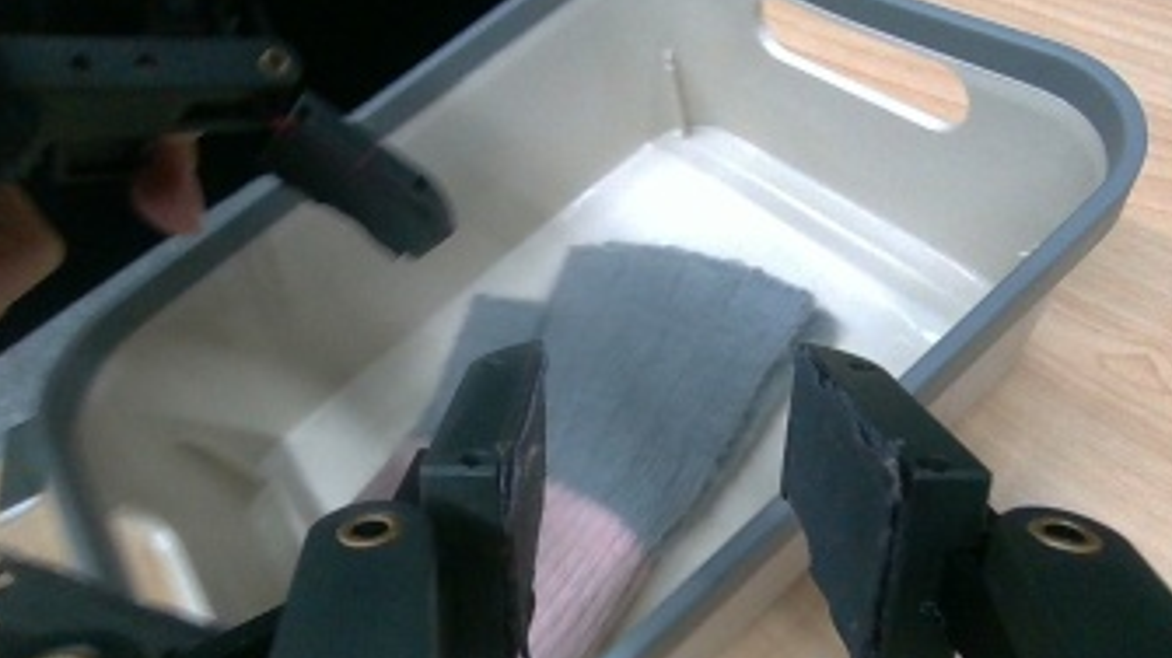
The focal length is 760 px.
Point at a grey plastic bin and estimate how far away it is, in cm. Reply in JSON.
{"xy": [617, 117], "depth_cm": 30.9}
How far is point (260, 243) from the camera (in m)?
0.247
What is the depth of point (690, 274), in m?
0.260
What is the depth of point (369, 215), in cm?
17.2
